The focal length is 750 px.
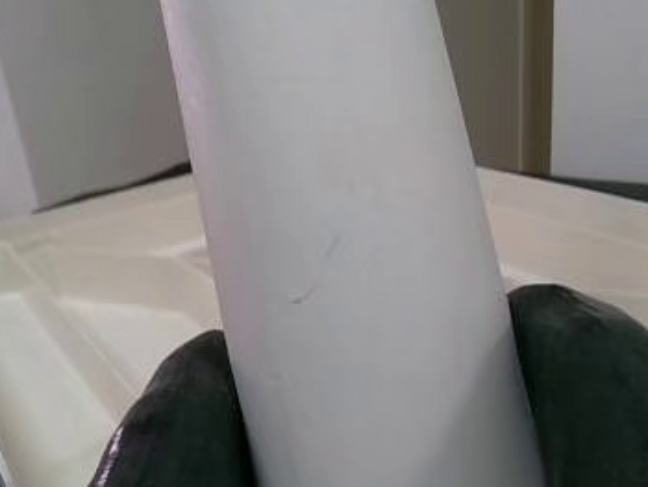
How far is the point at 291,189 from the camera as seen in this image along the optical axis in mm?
80

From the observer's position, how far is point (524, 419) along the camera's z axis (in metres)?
0.081

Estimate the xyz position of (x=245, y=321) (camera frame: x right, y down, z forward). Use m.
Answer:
(-0.009, 0.009, 0.082)

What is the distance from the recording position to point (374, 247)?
0.260ft

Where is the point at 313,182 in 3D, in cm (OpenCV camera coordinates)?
(-0.1, -0.6, 8.0)

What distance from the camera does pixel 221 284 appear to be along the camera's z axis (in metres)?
0.087

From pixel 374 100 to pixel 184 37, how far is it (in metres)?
0.024

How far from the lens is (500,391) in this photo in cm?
8.0

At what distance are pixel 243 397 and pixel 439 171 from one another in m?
0.033

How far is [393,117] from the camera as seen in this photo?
0.271 ft

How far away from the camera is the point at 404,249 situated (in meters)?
0.080

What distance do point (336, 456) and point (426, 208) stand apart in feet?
0.093

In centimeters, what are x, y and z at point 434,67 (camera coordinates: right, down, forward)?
(1.3, -2.0, 8.9)

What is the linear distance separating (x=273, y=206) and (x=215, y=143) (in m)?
0.011

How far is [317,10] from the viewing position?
0.083m

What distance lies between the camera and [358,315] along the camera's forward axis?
0.254 ft
